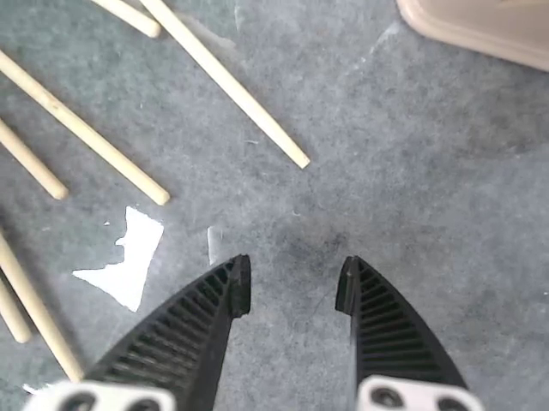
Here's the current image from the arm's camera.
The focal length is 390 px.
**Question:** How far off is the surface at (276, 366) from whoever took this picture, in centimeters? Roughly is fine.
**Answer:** 16 centimeters.

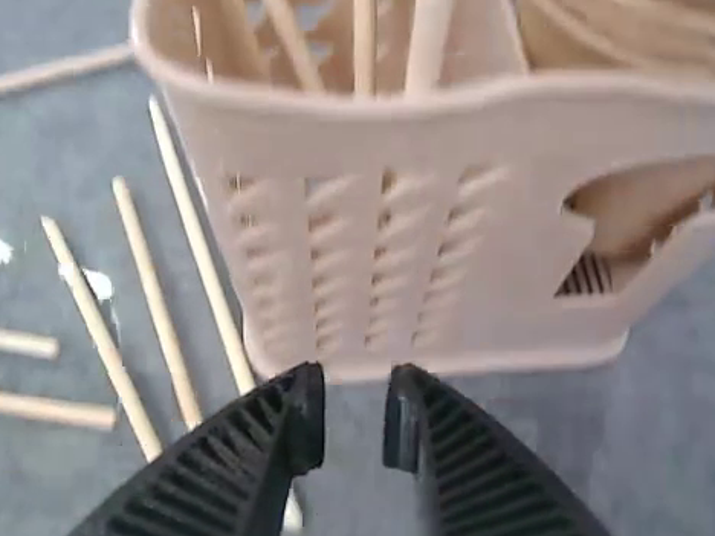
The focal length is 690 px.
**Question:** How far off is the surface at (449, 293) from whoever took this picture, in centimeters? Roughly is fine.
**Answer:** 19 centimeters.

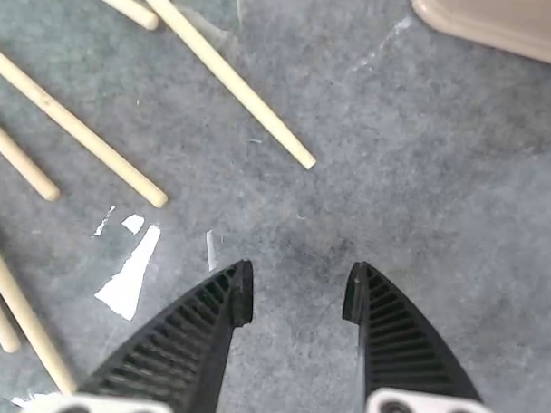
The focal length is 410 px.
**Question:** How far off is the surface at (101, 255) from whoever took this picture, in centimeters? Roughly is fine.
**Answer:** 16 centimeters.

